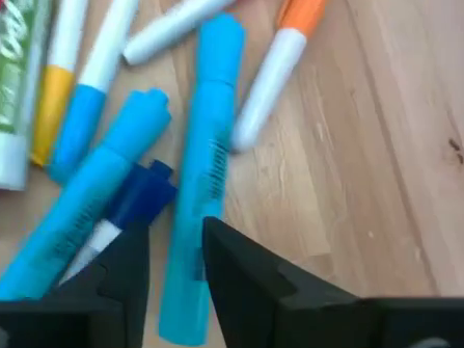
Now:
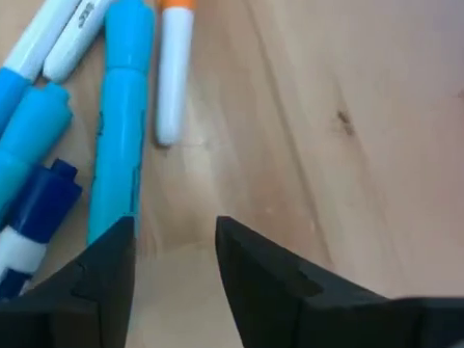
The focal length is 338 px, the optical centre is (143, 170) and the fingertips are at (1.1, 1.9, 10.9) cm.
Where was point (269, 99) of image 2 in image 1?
[373, 121]
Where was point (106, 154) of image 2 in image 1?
[191, 162]
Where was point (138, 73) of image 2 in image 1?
[227, 86]
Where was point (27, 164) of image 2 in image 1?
[128, 162]
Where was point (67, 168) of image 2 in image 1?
[164, 168]
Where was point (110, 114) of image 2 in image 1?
[198, 124]
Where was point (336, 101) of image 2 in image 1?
[448, 129]
